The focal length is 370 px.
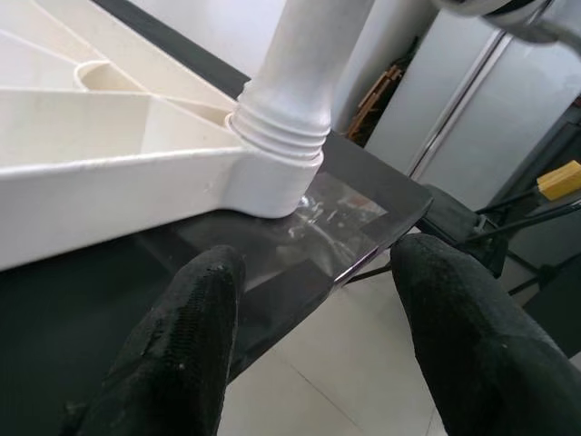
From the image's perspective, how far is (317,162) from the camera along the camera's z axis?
21.5cm

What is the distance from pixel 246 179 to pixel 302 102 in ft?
0.167

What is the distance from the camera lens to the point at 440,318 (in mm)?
73

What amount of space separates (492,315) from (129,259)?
14.8 cm

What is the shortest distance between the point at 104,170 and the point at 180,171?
3.7 cm

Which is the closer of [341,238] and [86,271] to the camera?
[86,271]

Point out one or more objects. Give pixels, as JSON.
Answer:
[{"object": "clear film", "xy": [336, 213]}]

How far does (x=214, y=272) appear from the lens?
0.083m

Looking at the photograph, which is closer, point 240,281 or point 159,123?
point 240,281

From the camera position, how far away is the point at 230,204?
216 millimetres

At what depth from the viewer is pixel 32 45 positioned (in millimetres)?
203

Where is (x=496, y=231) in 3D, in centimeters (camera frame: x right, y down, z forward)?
(57.3, 3.8, 103.6)

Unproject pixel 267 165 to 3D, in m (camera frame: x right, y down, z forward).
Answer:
(-0.013, -0.027, 0.197)

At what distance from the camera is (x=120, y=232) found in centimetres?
16.1

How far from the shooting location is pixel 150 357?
0.197ft

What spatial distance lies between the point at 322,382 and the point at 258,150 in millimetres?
916

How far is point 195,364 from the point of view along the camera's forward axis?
0.204 ft

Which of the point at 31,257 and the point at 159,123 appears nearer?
the point at 31,257
